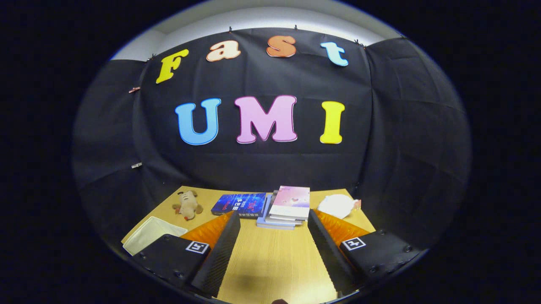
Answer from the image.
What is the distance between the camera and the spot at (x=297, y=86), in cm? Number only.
72
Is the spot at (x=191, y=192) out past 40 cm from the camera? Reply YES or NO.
YES.
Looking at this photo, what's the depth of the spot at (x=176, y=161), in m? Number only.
0.88
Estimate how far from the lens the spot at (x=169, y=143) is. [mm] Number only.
835
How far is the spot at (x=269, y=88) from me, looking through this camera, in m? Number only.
0.73
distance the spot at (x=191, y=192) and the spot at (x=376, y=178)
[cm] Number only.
126
